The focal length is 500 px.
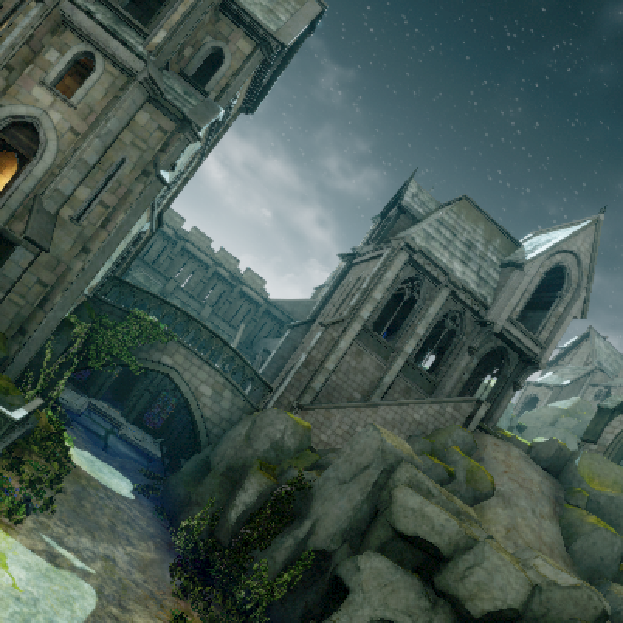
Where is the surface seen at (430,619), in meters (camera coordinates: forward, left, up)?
(13.86, -3.30, -8.71)

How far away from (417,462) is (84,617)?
12.3 meters

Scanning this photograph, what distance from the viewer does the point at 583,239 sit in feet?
104

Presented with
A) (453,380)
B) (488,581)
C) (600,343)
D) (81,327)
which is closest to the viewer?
(488,581)

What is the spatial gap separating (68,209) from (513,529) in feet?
70.3

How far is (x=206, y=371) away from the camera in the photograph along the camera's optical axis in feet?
72.8

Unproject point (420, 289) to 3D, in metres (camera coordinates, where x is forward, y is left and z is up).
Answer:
(29.65, -6.22, 1.18)

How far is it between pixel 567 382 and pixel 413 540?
53507 millimetres

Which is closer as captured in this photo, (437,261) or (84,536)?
(84,536)

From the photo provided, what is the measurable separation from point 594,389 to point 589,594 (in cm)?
5375

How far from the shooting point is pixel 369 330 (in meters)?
28.2

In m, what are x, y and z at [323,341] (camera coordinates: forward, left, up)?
(27.11, -0.54, -1.75)

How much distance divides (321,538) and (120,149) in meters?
15.8

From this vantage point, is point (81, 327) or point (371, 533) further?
point (81, 327)

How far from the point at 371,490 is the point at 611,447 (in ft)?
61.0

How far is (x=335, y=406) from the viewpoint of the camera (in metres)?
24.6

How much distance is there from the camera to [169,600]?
47.3 feet

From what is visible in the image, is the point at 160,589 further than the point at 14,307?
No

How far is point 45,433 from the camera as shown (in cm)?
1715

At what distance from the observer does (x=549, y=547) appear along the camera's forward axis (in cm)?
2077

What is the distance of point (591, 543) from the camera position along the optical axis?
2148 centimetres

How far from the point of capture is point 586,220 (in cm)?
3237

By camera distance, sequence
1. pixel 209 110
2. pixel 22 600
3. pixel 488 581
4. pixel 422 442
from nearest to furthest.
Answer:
pixel 22 600 < pixel 488 581 < pixel 209 110 < pixel 422 442
